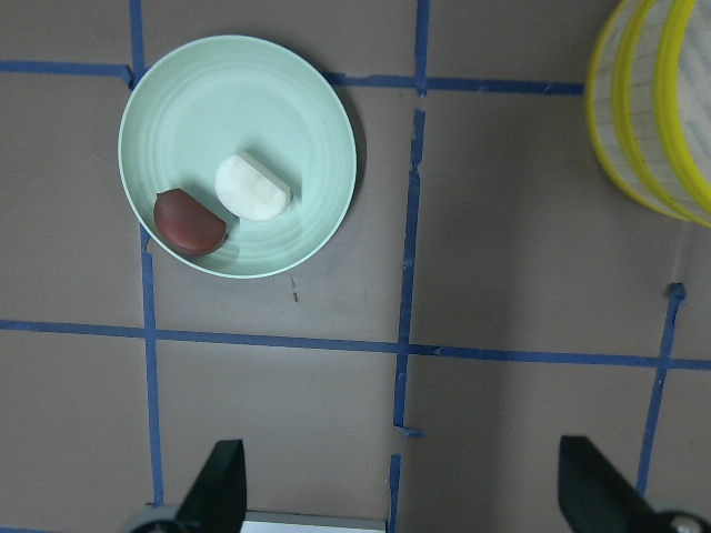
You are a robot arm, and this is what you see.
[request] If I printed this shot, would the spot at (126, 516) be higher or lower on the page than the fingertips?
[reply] lower
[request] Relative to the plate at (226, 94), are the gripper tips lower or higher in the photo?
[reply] lower
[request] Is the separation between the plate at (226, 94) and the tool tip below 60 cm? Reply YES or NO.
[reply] YES
